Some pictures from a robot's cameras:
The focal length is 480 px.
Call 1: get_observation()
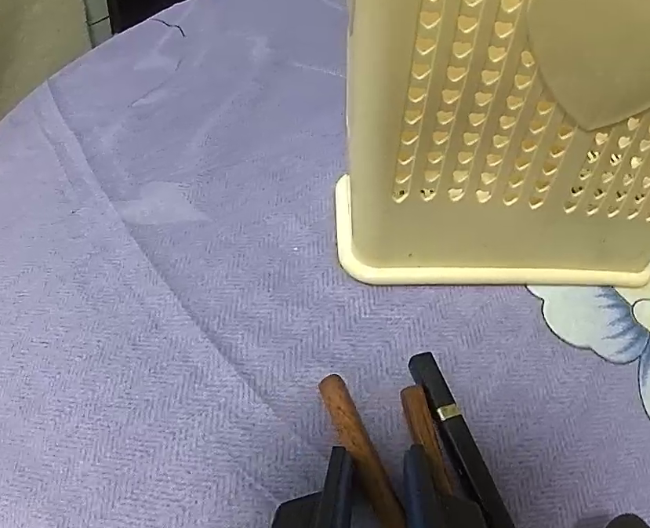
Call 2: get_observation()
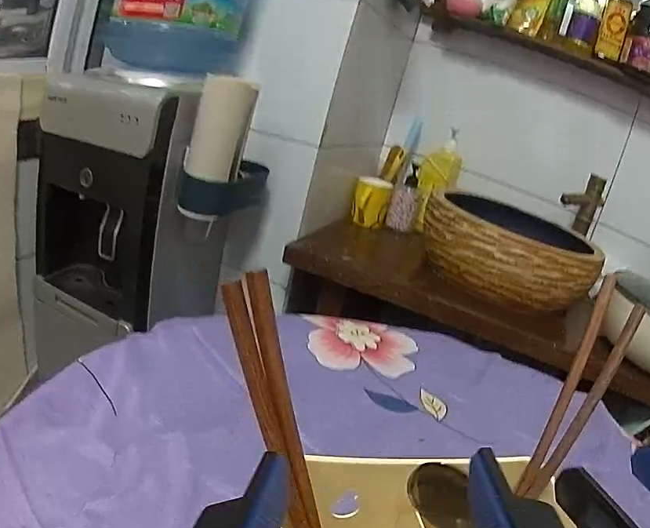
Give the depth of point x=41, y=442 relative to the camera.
33.2 cm.
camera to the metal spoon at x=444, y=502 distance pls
20.5 cm.
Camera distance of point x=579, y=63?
97.6 cm.
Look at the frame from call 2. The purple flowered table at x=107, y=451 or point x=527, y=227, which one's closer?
The purple flowered table at x=107, y=451.
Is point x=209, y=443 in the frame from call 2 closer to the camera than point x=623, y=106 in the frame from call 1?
No.
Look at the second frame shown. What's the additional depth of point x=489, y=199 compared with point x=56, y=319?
20.5 cm.
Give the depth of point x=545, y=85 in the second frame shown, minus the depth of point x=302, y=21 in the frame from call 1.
71.8 cm.
